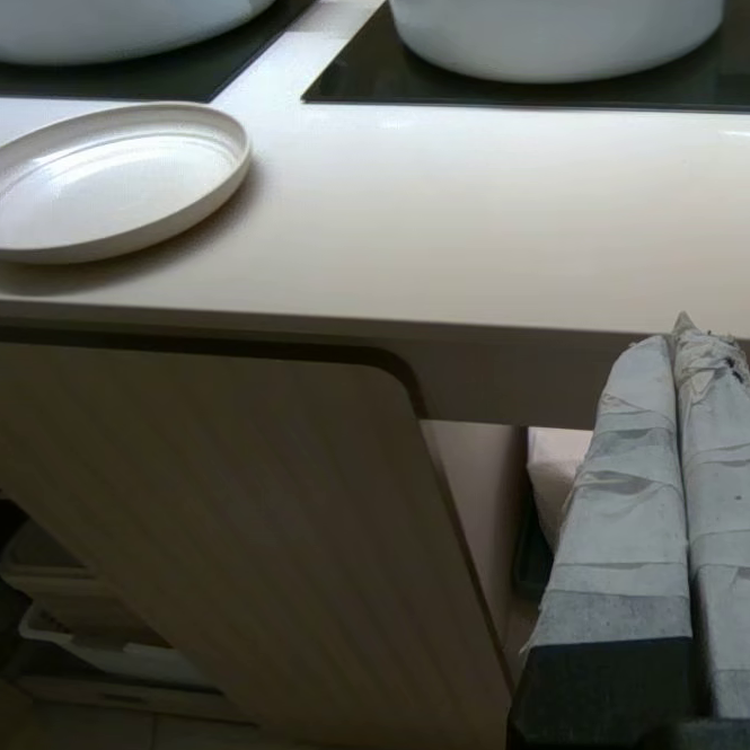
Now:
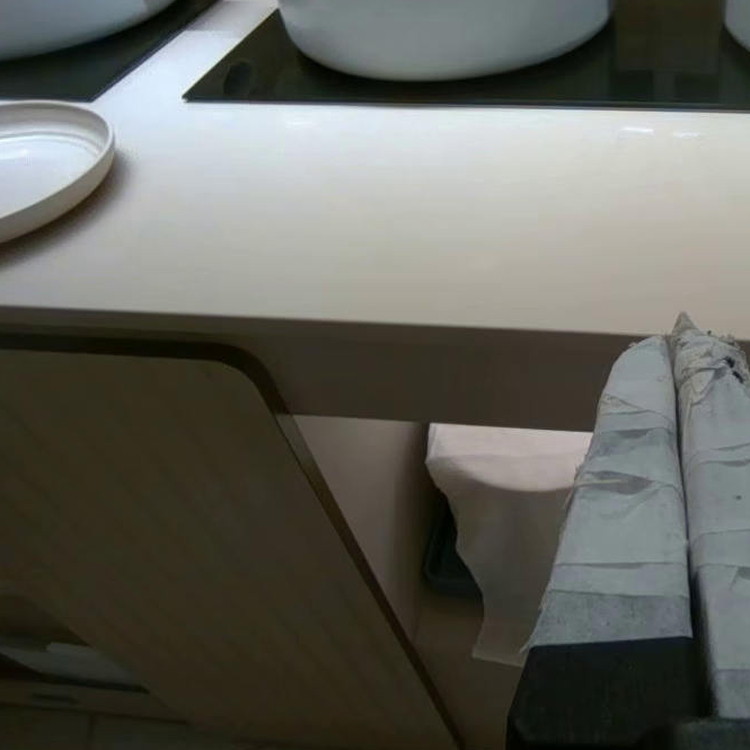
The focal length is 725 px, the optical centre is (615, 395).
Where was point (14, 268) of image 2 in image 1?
[163, 271]
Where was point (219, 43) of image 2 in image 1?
[326, 44]
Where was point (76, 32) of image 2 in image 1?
[185, 34]
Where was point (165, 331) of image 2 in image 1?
[317, 332]
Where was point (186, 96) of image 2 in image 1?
[304, 97]
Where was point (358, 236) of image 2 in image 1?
[507, 238]
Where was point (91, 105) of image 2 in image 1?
[215, 106]
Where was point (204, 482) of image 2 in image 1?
[328, 485]
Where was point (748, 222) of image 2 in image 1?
out of view
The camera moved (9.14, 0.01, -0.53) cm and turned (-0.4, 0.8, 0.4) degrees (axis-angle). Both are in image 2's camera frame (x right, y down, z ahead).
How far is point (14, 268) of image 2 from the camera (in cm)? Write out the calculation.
In image 1: (163, 271)
Lens distortion: too large to triangulate
Estimated depth ≈ 45.5 cm
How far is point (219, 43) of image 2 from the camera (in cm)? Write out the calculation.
In image 1: (326, 44)
Lens distortion: small
With the camera's turn undone = (326, 44) rotated by (0.4, -0.8, -0.4) degrees = (311, 38)
Shift in x = 311 - 219 = 92 px
Pixels from centre = 311 - 615 = -304 px
Depth = (focal length × move right - pixels from centre × move ahead) / shift = (725 × 9.14 - (-304) × (-0.53)) / 92 = (6626.5 - 161.12) / 92 = 6465.38 / 92 = 70.3 cm
